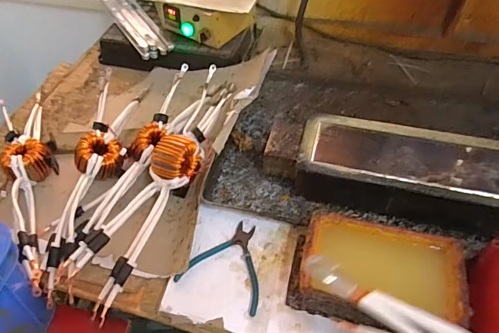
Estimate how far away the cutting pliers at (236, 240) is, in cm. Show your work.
Opposite edges: (253, 226), (253, 316)
True size across the view ≈ 13.8 cm
Apparent size = 316 − 226 = 90 px
Focal length ≈ 410 px
Depth = focal length × true size ÷ apparent size = 410 × 13.8 ÷ 90 = 62.9 cm
